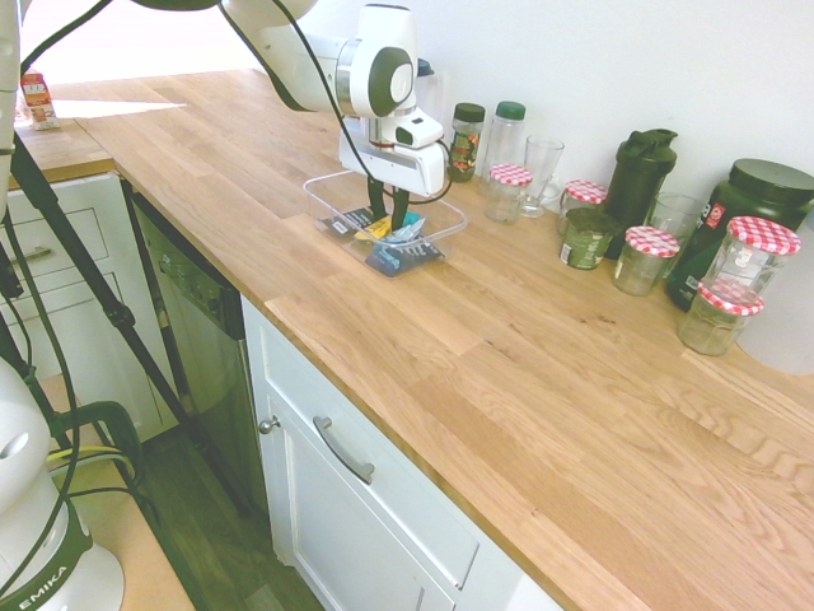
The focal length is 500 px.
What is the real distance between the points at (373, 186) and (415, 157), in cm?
12.6
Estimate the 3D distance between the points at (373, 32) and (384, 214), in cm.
31.6
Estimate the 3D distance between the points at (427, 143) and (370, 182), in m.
0.153
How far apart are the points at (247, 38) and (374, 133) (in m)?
0.233
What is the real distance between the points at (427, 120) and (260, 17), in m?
0.332
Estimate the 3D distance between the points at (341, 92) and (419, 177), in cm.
18.4
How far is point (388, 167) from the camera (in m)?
0.795
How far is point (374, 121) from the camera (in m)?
0.735
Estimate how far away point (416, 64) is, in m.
0.710
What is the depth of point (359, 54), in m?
0.610
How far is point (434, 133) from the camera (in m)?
0.735
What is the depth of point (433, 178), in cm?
75.7
